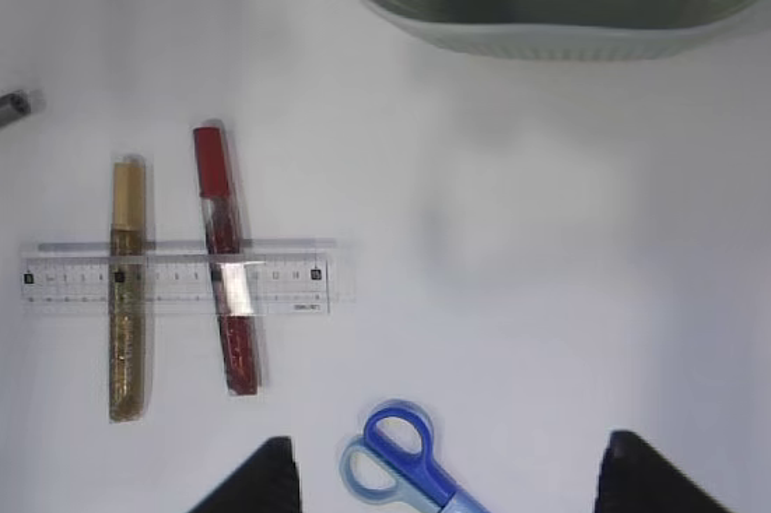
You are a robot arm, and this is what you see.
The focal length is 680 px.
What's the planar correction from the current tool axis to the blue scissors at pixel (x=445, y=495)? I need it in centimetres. 0.3 centimeters right and 14.5 centimeters down
